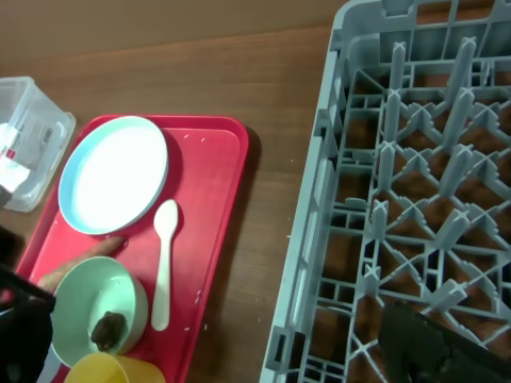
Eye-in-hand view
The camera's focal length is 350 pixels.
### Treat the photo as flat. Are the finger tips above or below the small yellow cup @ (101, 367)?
In the photo, the finger tips are above the small yellow cup @ (101, 367).

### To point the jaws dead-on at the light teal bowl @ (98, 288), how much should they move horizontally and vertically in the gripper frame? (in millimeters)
The in-plane displacement from the gripper axis to the light teal bowl @ (98, 288) amounts to 147 millimeters left and 218 millimeters down.

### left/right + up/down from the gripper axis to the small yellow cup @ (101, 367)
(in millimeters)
The gripper should go 108 millimeters left and 215 millimeters down.

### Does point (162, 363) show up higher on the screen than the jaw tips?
No.

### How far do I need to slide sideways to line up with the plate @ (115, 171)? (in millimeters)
Roughly 150 millimeters left.

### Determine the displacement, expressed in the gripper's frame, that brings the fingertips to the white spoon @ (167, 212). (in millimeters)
Using the gripper's own axes, the move from the fingertips to the white spoon @ (167, 212) is 62 millimeters left, 137 millimeters down and 318 millimeters forward.

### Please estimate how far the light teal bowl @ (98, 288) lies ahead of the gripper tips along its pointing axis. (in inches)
10.5 inches forward.

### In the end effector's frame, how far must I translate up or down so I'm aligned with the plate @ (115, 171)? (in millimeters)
In the end effector's frame, the vertical correction needed to align with the plate @ (115, 171) is 115 millimeters down.

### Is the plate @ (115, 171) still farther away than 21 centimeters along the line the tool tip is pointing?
Yes.

